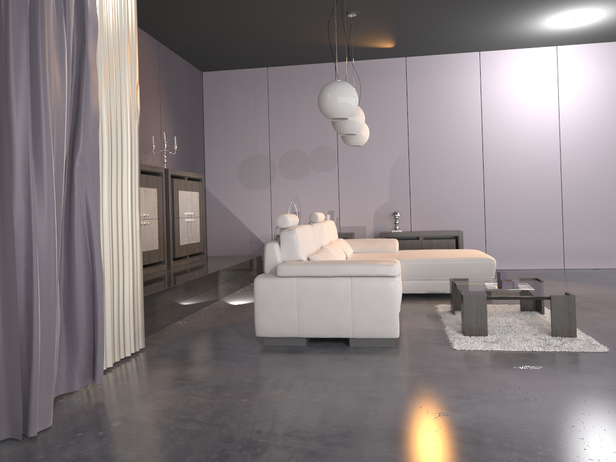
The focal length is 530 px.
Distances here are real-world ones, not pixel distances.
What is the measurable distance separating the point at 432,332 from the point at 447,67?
187 inches

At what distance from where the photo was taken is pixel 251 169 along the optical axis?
25.7 ft

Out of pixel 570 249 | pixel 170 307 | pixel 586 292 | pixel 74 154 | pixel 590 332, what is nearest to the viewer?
pixel 74 154

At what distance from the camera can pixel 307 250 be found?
390 centimetres

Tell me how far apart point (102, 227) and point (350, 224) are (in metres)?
4.92

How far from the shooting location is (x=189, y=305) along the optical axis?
4.63m

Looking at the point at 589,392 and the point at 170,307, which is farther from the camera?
the point at 170,307

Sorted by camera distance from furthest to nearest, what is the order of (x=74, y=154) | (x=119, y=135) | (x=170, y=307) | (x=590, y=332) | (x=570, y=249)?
(x=570, y=249), (x=170, y=307), (x=590, y=332), (x=119, y=135), (x=74, y=154)

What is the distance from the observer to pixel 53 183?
228 centimetres

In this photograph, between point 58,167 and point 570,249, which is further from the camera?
point 570,249

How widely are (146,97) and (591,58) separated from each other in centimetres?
577

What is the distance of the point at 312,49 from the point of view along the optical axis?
7.00 metres

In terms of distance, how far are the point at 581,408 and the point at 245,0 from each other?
15.1 ft

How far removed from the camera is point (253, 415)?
7.53ft

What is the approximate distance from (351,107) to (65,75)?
205cm

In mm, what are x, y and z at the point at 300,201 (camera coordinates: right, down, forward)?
(-109, -41, 7722)

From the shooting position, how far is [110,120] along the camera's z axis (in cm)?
315

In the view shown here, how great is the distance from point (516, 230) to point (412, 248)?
1.47 m

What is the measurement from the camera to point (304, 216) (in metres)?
7.71

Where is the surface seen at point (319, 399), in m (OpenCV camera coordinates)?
(0.05, 0.90, 2.46)

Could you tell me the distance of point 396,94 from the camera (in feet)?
24.6

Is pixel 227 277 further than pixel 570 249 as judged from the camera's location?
No

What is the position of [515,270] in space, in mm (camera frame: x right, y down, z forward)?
(2794, 883, 7162)
